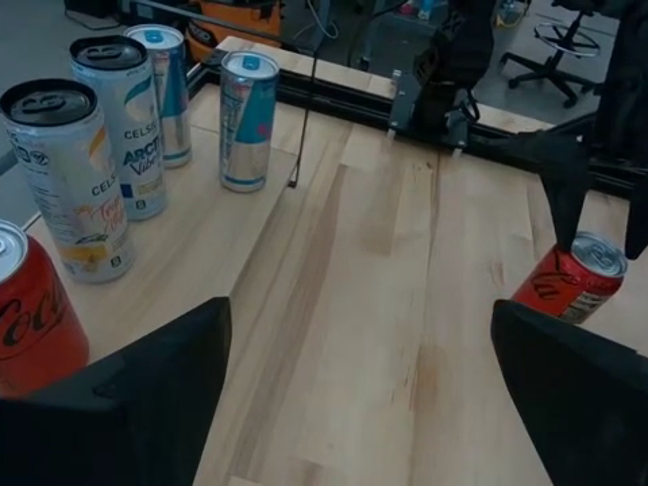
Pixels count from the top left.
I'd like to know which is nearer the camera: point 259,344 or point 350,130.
point 259,344

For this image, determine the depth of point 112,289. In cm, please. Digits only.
36.9

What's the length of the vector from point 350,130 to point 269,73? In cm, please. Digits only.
30.6

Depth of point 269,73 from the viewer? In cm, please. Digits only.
39.6

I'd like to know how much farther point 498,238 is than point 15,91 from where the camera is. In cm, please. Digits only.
28.8

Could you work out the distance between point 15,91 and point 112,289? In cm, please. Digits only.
16.3

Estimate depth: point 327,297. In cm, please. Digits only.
45.8

